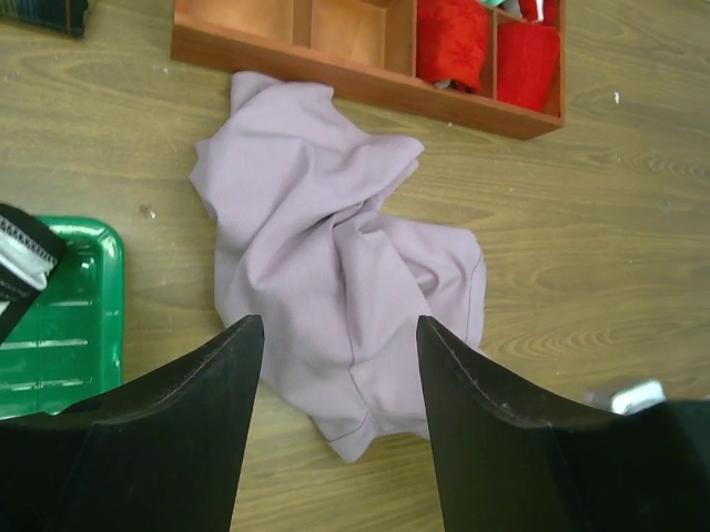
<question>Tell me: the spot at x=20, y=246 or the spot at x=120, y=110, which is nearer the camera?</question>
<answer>spot at x=20, y=246</answer>
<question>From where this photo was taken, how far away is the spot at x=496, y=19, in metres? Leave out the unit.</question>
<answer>0.379</answer>
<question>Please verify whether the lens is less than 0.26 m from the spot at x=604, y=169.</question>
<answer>Nope.</answer>
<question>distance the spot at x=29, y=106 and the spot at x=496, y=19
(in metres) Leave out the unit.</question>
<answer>0.365</answer>
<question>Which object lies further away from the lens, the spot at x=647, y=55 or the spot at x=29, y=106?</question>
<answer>spot at x=647, y=55</answer>
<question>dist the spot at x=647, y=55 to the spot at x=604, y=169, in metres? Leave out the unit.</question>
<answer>0.184</answer>
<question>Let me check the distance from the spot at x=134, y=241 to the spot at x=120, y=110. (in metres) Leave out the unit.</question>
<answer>0.089</answer>
